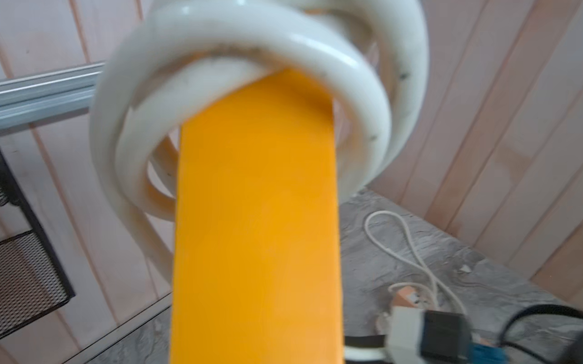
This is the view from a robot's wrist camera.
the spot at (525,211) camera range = 68.3 centimetres
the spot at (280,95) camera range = 6.8 centimetres
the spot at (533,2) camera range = 59.3 centimetres
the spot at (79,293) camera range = 37.8 centimetres
